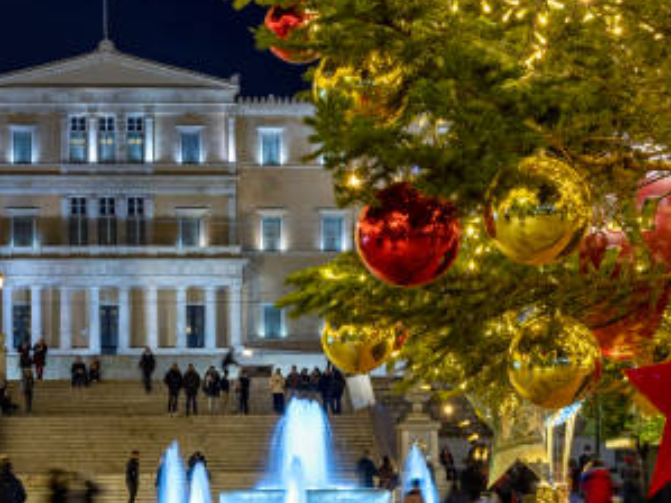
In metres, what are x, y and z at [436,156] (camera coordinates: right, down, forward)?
(0.38, -0.36, 6.86)

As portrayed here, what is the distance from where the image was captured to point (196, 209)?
71.9m

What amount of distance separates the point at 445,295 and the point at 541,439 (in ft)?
68.7

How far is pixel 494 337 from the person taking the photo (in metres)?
8.86

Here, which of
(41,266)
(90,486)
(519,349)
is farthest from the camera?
(41,266)

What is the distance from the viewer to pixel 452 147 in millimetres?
6862

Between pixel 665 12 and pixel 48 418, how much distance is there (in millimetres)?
38780

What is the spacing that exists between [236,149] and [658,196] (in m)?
64.5

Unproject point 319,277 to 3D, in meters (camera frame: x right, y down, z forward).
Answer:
(-0.07, 0.12, 8.37)

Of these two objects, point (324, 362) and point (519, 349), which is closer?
point (519, 349)

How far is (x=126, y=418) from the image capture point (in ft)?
148

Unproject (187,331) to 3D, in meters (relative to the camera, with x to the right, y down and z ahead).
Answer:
(-5.79, 3.12, 70.40)

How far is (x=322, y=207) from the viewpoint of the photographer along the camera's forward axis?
74.0m

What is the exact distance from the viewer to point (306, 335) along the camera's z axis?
7109 cm

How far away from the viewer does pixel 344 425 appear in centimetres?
4530

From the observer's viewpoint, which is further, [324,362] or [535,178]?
[324,362]

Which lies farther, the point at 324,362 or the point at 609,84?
the point at 324,362

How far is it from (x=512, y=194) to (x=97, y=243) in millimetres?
65117

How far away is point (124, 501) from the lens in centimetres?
3773

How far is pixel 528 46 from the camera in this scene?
24.1ft

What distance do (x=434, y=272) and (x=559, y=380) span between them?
49.5 inches

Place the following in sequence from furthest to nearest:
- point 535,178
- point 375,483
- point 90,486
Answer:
point 375,483 → point 90,486 → point 535,178

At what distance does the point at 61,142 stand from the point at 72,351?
333 inches
